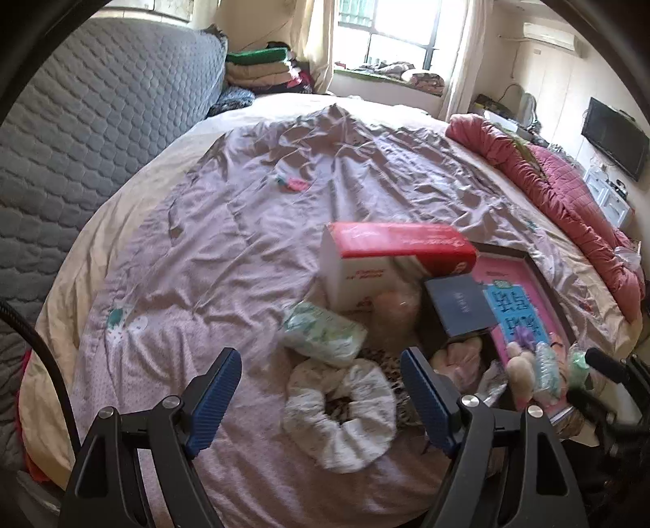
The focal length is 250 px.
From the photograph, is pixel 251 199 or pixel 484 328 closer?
pixel 484 328

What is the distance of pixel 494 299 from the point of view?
31.2 cm

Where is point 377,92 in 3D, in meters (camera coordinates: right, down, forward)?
(0.625, -2.195, 2.191)

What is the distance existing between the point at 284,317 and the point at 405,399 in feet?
0.47

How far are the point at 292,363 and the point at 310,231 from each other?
207mm

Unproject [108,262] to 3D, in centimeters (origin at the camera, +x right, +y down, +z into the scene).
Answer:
(-31.2, -3.2, 26.3)

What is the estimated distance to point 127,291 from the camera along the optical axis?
0.24 metres

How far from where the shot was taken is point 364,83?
2115 millimetres

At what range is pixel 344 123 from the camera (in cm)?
60.3

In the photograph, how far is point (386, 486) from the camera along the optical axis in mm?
156

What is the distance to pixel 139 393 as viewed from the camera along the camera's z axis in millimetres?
176

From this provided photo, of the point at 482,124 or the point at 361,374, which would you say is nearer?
the point at 361,374

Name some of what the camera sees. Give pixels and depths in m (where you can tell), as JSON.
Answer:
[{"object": "green-and-white tissue pack", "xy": [325, 332], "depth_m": 0.217}, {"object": "leopard-print cloth", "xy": [390, 365], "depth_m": 0.228}, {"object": "pink plush", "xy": [458, 353], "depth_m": 0.207}, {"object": "grey padded headboard", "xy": [101, 122]}, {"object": "rolled red quilt", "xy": [565, 198]}, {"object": "red-and-white carton", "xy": [390, 260], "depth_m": 0.236}]

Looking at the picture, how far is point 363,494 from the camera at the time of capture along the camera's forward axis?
5.95 inches

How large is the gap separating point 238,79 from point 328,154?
4.546 ft

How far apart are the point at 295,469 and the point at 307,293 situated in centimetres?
18.8

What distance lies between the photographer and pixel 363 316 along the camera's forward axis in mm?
275

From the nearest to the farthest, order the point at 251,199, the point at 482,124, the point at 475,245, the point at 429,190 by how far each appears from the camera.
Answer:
the point at 475,245 < the point at 251,199 < the point at 429,190 < the point at 482,124
